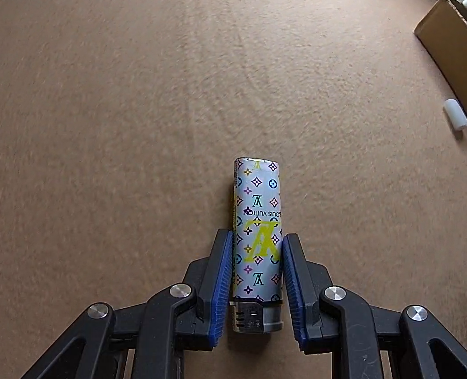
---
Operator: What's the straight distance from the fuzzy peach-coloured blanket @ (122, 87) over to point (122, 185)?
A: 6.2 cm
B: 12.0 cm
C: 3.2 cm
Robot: A
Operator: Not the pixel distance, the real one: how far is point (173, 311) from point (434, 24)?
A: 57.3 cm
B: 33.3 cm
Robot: B
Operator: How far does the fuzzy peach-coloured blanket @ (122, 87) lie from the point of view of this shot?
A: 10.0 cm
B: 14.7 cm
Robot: B
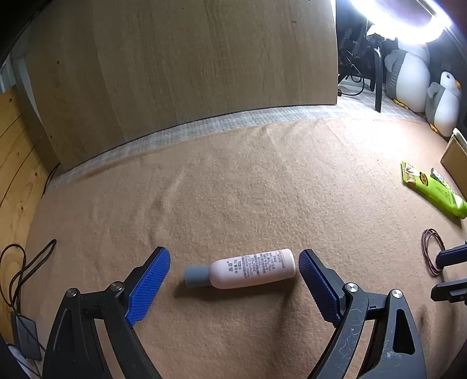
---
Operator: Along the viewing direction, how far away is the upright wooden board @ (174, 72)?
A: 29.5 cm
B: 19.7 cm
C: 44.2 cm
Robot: B
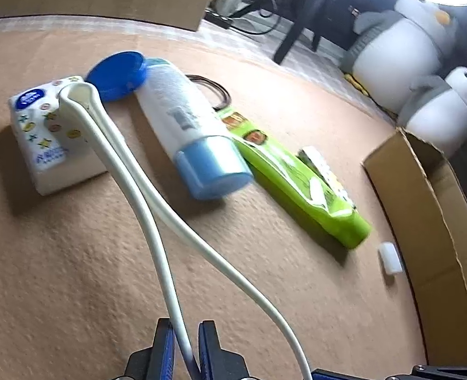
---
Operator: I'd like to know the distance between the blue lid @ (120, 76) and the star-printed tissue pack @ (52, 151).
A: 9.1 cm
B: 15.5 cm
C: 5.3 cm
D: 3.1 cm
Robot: A
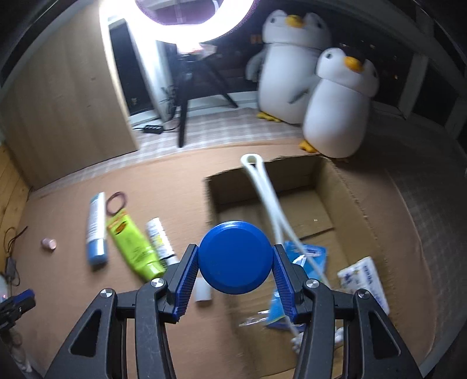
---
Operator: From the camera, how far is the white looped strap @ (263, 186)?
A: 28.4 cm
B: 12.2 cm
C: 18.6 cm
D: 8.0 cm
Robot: C
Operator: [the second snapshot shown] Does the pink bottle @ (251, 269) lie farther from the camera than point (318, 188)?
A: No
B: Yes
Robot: A
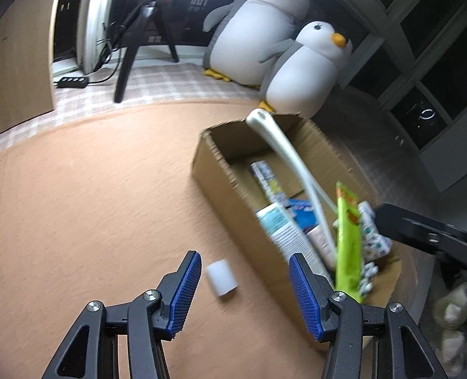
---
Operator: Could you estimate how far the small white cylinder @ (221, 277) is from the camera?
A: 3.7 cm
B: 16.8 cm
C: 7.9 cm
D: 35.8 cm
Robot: B
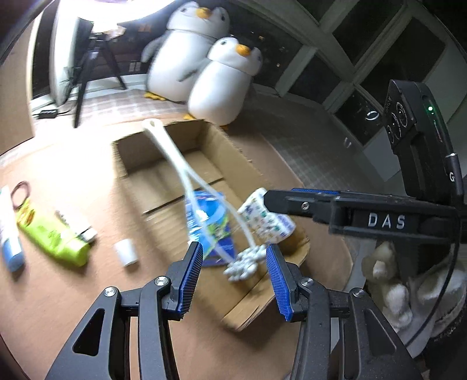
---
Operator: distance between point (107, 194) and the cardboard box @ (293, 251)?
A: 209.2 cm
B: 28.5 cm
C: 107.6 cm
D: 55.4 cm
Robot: B
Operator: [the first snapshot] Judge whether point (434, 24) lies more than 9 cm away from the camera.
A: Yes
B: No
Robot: A
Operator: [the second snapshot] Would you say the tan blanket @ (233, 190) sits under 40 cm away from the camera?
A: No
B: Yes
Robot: B
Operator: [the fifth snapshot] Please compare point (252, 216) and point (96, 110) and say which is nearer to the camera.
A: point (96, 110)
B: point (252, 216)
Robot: B
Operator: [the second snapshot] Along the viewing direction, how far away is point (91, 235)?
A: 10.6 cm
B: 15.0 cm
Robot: B
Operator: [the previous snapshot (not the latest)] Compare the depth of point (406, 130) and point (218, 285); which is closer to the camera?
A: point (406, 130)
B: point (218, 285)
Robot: B
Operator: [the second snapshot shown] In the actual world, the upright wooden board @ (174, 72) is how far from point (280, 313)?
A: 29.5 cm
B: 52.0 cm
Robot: A
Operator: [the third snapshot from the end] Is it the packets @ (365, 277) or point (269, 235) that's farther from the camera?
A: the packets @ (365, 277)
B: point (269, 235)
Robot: B
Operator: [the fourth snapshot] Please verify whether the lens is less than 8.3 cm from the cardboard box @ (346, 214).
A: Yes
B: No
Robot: B
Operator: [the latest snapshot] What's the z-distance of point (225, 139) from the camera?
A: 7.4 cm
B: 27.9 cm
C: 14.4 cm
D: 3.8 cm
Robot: B
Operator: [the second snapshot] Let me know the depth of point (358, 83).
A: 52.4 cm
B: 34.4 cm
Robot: B
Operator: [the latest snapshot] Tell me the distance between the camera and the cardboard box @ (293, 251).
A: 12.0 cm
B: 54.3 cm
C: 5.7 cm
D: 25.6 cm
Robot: D
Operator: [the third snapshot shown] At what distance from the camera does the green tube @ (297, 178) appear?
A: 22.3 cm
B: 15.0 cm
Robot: A
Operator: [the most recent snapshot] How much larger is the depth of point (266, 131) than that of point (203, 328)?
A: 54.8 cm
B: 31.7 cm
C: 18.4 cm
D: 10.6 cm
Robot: B
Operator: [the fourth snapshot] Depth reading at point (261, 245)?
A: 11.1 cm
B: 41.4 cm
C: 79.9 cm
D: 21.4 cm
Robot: A
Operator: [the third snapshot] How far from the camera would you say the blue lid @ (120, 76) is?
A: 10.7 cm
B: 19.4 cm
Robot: B
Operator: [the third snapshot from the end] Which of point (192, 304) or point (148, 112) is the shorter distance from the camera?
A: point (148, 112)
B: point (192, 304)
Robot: B
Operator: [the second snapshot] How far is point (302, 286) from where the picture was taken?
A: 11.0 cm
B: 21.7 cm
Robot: A
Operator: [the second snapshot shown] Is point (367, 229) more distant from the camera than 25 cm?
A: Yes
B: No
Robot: B
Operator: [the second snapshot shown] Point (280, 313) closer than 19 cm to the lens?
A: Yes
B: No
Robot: A
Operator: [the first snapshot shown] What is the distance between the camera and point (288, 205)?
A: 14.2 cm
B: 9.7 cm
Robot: A
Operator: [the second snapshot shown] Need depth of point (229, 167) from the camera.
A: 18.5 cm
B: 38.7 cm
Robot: A
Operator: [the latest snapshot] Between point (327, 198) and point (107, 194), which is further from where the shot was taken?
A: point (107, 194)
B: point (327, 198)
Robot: A
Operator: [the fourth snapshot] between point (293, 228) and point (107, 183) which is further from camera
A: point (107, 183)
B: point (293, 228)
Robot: A
